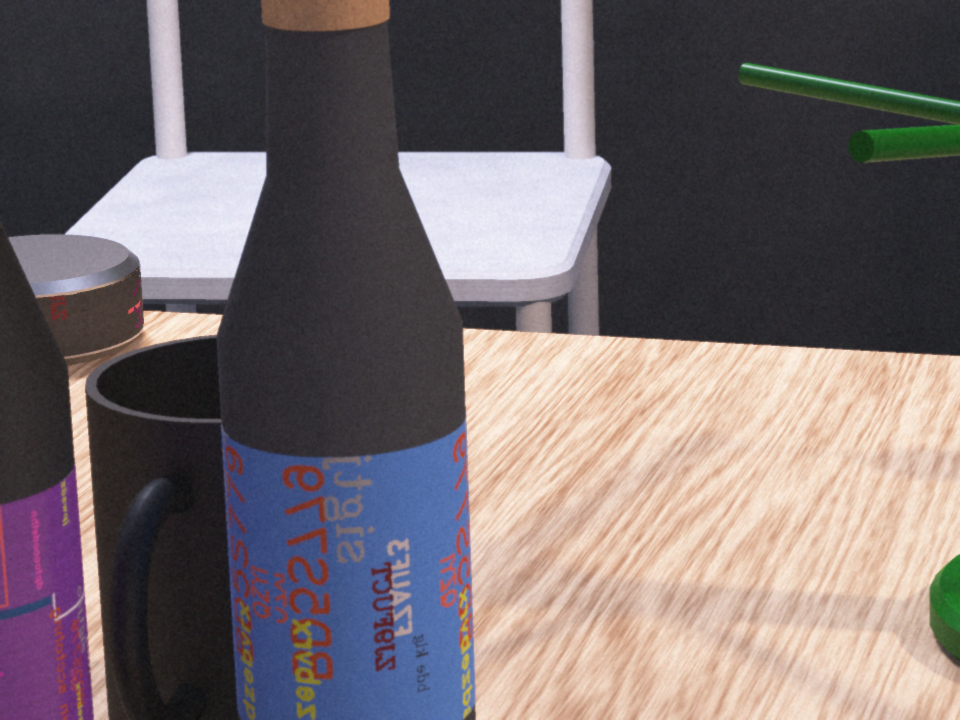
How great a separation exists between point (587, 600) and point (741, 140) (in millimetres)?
2539

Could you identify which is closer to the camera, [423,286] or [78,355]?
[423,286]

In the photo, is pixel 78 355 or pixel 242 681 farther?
pixel 78 355

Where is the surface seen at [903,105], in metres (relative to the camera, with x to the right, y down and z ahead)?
(0.127, -0.076, 0.902)

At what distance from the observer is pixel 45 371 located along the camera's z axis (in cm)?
69.1

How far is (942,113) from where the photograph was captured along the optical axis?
89.3 cm

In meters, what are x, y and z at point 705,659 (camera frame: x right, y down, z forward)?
(0.066, 0.088, 0.883)

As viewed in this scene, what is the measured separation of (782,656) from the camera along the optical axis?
0.884 meters

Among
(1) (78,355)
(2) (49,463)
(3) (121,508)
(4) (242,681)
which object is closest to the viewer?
(2) (49,463)

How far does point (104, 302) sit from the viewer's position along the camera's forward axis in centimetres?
118.9

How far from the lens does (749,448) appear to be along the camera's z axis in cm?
106.7

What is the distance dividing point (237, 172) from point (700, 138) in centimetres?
86.7

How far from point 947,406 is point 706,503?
137mm

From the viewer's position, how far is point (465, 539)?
2.426ft

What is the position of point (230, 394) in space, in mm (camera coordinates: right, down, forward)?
(-60, 8, 722)

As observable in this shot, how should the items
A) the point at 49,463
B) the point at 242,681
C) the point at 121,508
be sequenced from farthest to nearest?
the point at 121,508 → the point at 242,681 → the point at 49,463

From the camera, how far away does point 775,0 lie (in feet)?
11.100

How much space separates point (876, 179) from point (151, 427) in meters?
2.710

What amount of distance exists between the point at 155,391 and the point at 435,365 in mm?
153

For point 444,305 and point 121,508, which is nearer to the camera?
point 444,305

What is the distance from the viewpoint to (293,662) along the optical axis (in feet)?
2.391

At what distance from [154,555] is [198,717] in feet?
0.146

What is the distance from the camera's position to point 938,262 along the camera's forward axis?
3446 mm
